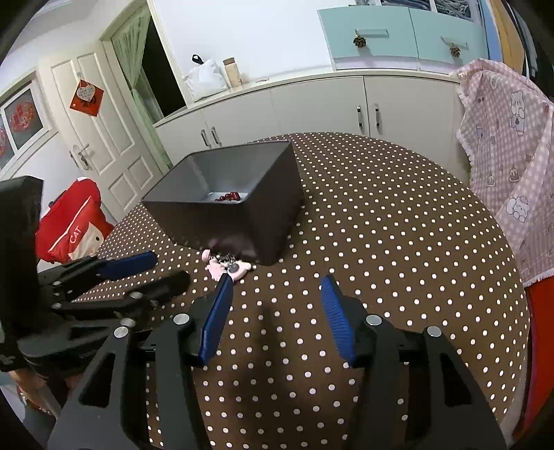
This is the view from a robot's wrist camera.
Measure the straight-line distance from the spot at [162, 99] to the spot at [383, 71]. Give it in inches. No need to be exact. Approx. 85 inches.
Is the spot at [324, 396] nearer to the camera than the spot at [278, 188], or the other way round? The spot at [324, 396].
Say the depth of the spot at [383, 71]. Give it in inches. No need to be exact. Approx. 21 inches.
Compute the depth of the spot at [165, 109] in camera coordinates. Give it in inches. No need to be exact. Approx. 74 inches.
The spot at [178, 316] and the spot at [324, 396]: distance, in inches? No need to be exact. Approx. 4 inches.
